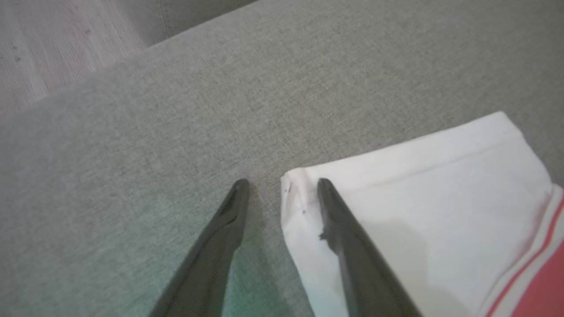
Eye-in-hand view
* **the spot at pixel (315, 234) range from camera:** 9.8 cm.
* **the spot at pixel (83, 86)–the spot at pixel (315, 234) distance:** 14.4 cm.
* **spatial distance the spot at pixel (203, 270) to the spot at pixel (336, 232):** 4.6 cm.
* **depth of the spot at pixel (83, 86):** 11.2 cm.
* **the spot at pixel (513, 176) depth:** 11.3 cm.
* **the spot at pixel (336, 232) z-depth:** 7.7 cm.
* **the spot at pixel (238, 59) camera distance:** 11.9 cm.
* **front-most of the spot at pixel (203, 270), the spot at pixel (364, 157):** The spot at pixel (203, 270).
